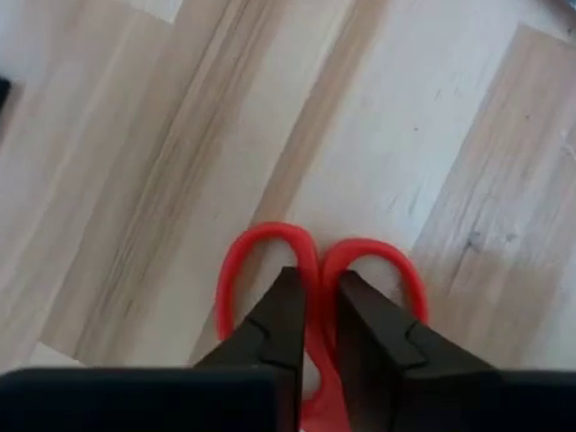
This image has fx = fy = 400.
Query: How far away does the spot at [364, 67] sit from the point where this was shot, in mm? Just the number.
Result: 89
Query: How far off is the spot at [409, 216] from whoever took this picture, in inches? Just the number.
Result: 3.6
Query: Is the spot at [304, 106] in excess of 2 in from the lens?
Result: Yes
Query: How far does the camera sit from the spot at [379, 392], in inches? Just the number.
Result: 2.6
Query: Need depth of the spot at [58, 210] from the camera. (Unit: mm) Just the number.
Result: 96
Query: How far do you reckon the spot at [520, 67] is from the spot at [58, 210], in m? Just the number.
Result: 0.109
